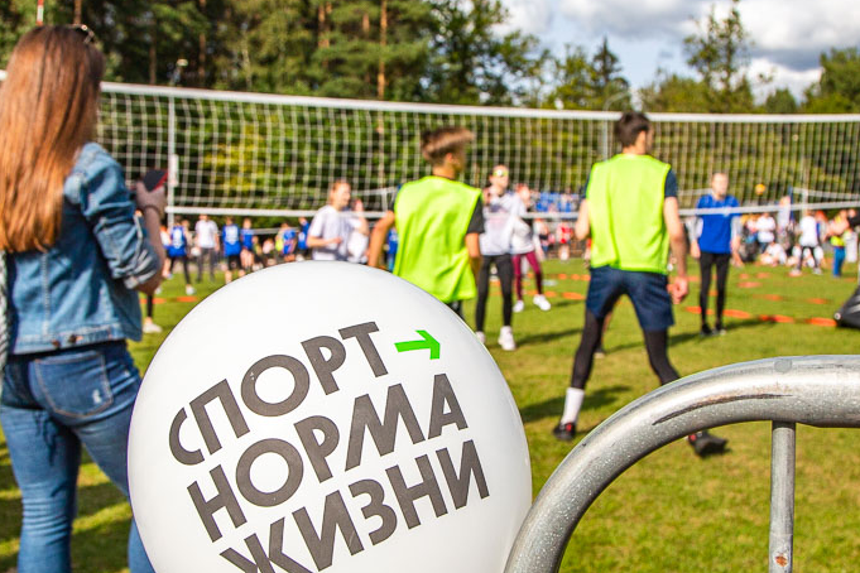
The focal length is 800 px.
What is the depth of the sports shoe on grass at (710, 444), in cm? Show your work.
Edges: (688, 442), (727, 442)
Physical size ~ 22.8 cm
Apparent size = 727 - 688 = 39 px
Depth = focal length * physical size / apparent size = 800 * 22.8 / 39 = 467.7 cm
